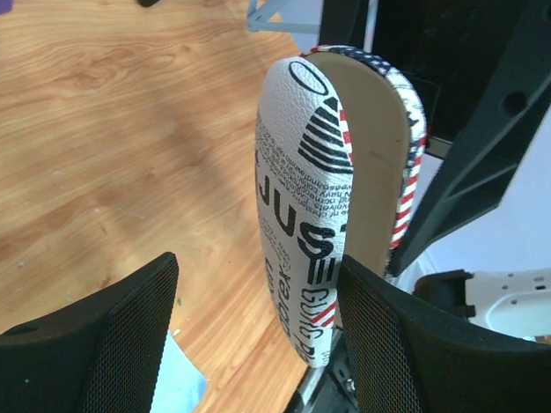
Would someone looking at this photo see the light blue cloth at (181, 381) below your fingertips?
Yes.

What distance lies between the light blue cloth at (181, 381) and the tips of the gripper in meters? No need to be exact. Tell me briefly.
0.21 m, roughly.

